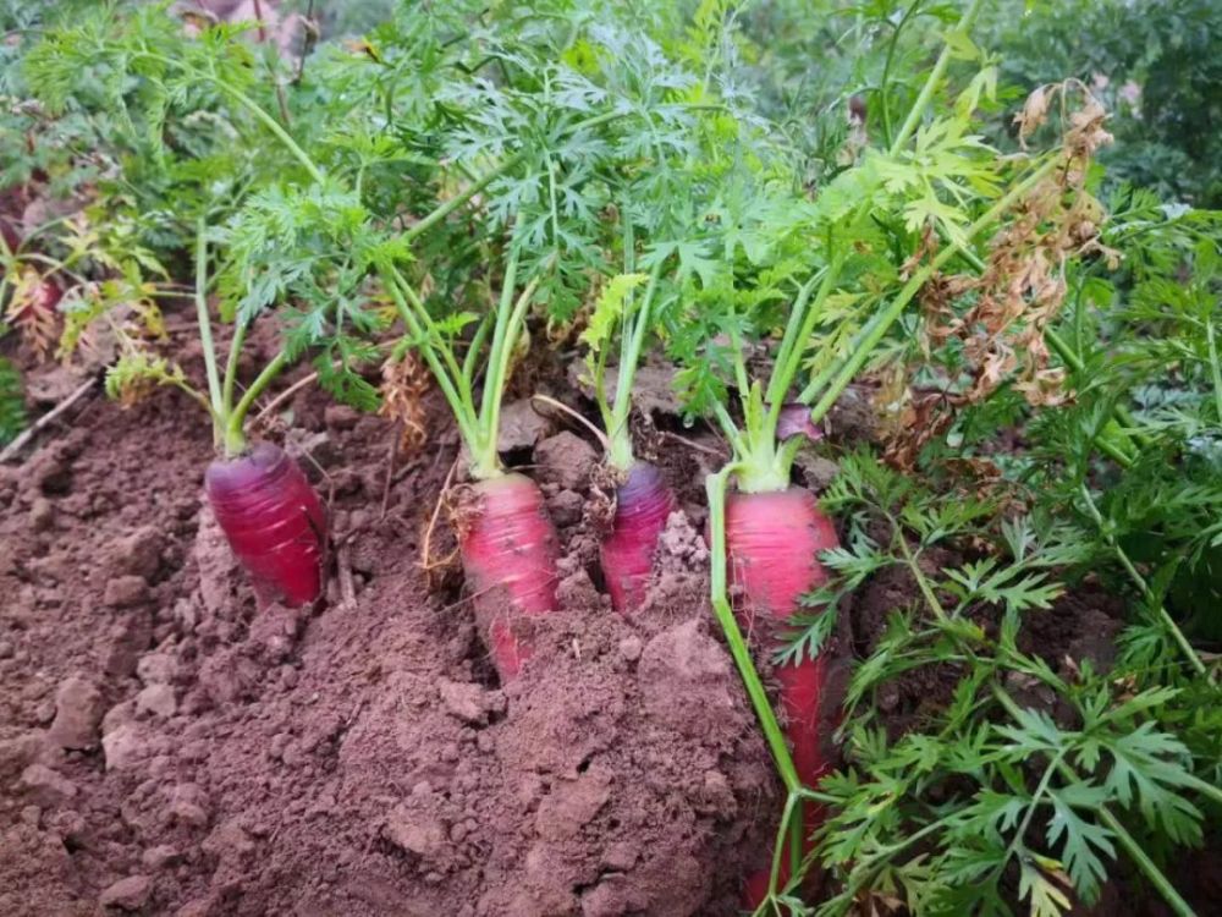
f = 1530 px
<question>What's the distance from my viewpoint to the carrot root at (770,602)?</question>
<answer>64 cm</answer>
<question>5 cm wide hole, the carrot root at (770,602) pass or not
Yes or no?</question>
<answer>yes</answer>
